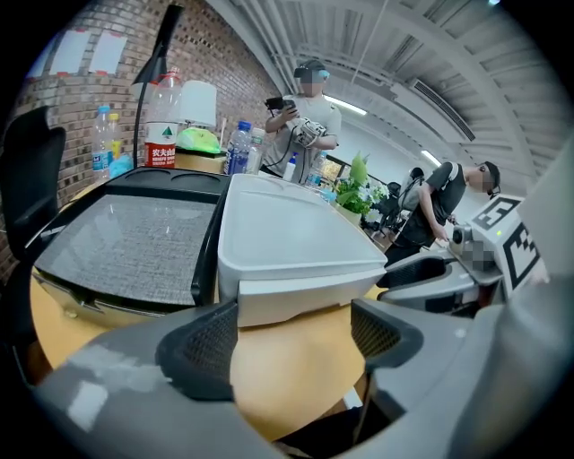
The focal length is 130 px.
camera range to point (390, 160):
304 centimetres
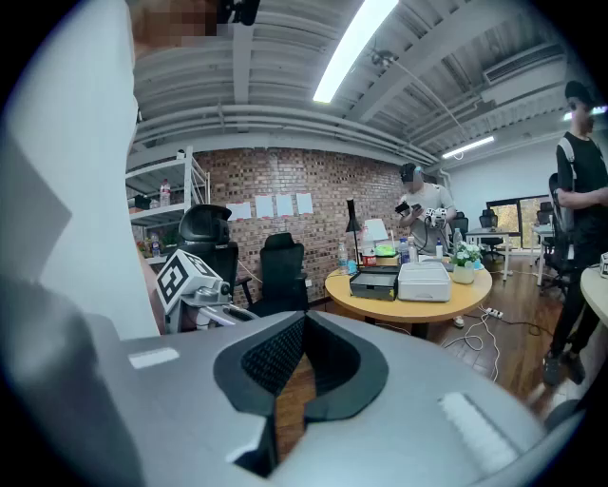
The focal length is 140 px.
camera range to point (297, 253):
153 centimetres
